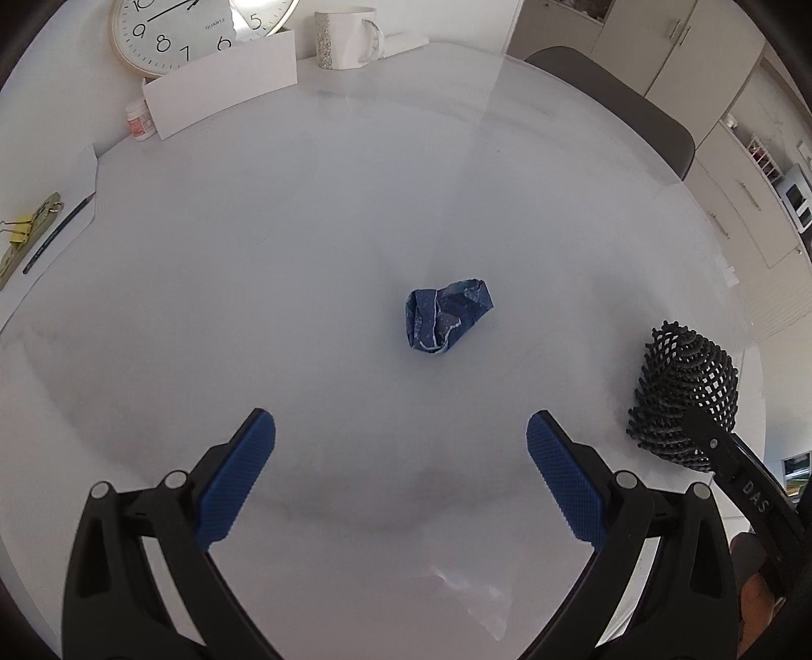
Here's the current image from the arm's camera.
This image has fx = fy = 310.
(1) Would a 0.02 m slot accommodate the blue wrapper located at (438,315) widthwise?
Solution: no
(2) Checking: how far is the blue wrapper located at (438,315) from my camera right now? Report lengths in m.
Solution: 0.161 m
